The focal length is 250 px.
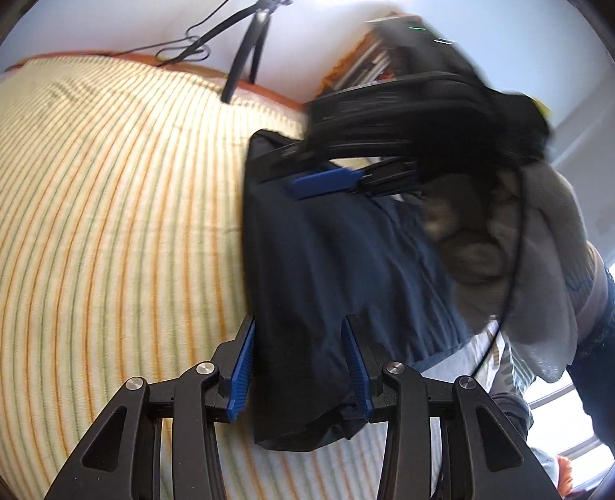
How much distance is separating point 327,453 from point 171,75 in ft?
1.39

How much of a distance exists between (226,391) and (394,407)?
5.3 cm

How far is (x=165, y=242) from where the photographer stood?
5.04 inches

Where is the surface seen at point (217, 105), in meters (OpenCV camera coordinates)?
(-0.107, -0.175, 0.247)

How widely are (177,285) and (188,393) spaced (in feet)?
0.25

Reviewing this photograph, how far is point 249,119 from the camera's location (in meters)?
0.27

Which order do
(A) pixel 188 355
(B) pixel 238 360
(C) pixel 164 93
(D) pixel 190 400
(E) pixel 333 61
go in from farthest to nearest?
(E) pixel 333 61, (C) pixel 164 93, (A) pixel 188 355, (B) pixel 238 360, (D) pixel 190 400

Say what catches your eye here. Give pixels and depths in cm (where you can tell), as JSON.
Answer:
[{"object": "striped yellow bedsheet", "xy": [107, 216], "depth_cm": 10.9}, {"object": "black pants", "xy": [331, 272]}]

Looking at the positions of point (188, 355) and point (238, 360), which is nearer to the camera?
point (238, 360)

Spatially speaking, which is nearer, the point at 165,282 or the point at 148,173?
the point at 165,282

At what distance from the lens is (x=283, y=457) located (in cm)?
10.5

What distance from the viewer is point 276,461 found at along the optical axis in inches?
4.00

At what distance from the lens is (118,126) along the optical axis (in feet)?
0.47

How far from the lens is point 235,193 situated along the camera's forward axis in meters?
0.19

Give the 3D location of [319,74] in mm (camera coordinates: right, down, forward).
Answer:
(25, -338, 389)

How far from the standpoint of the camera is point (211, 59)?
28.7cm

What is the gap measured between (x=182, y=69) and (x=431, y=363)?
50.0 centimetres

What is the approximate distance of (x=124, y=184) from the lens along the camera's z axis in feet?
0.41
